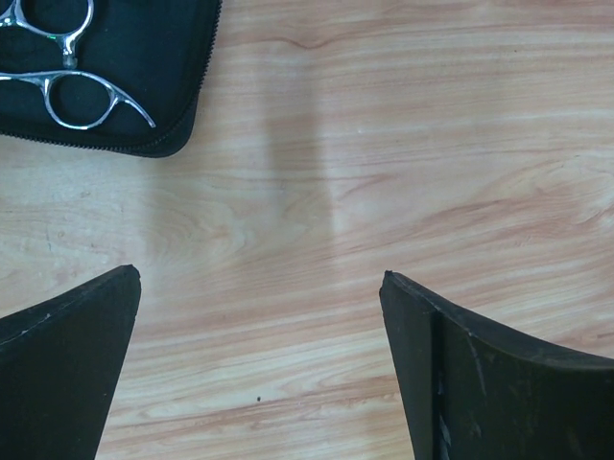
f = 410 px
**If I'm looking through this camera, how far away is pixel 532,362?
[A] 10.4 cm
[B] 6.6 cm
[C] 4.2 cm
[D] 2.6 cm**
B

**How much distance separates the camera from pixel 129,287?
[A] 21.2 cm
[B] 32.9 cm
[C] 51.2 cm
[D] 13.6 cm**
D

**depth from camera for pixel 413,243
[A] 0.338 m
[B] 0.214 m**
B

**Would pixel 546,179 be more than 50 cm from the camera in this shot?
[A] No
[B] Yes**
A

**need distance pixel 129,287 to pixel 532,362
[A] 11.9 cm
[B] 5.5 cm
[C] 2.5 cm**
A

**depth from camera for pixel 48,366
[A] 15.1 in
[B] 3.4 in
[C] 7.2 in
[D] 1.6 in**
B

